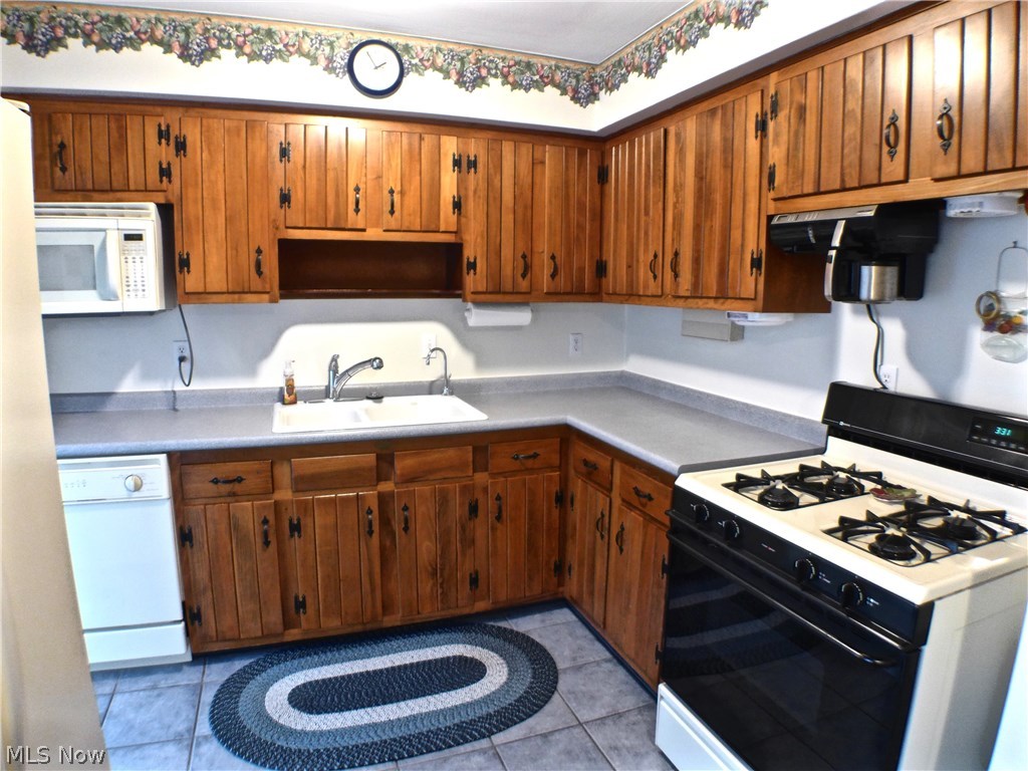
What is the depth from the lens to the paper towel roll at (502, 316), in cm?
312.8
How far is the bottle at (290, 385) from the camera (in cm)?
299.1
